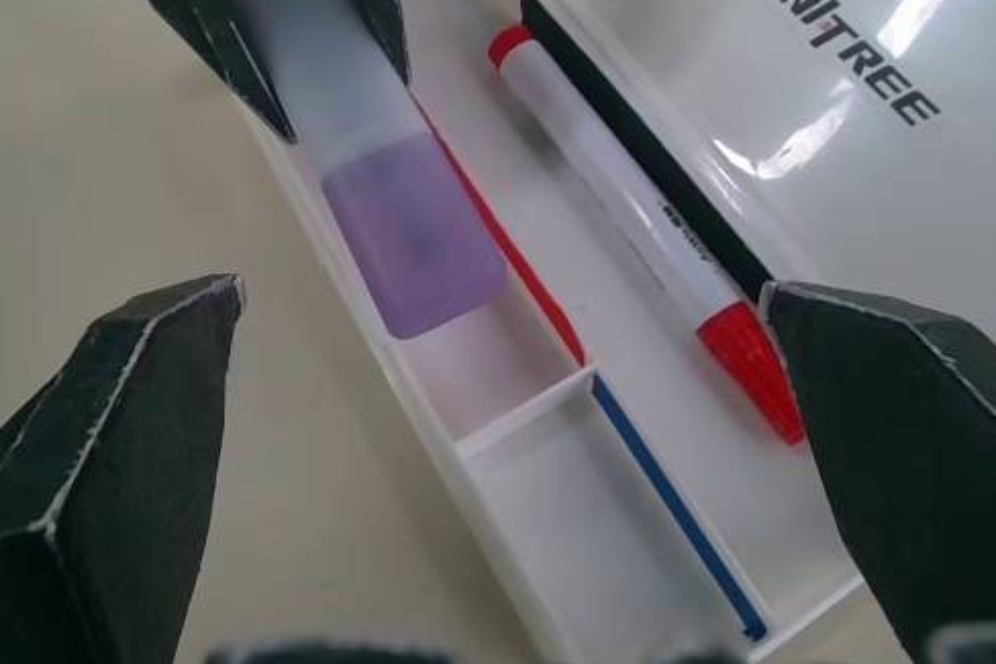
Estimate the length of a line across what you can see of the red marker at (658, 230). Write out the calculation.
Physical span ≈ 1.3 cm
Opposite edges: (636, 248), (678, 216)
Span in the image = sqrt((678 - 636)^2 + (248 - 216)^2) = 53 px
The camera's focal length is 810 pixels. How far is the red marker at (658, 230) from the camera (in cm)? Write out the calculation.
Distance from the camera = focal length * physical span / span in the image = 810 * 1.3 / 53 = 19.9 cm
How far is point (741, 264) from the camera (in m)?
0.190
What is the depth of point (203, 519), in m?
0.085
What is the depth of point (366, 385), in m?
0.186
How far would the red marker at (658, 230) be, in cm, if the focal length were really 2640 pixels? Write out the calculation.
Distance from the camera = focal length * physical span / span in the image = 2640 * 1.3 / 53 = 64.8 cm
